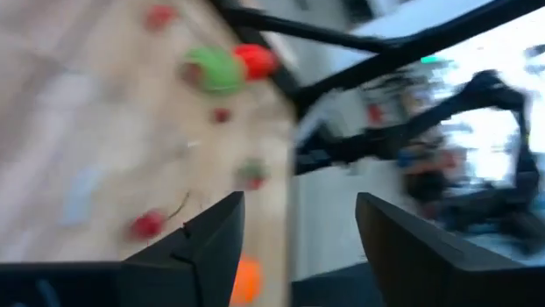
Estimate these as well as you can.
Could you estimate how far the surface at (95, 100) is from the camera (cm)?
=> about 25.0 cm
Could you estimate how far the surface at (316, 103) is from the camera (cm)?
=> about 61.6 cm
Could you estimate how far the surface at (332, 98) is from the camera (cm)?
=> about 58.6 cm
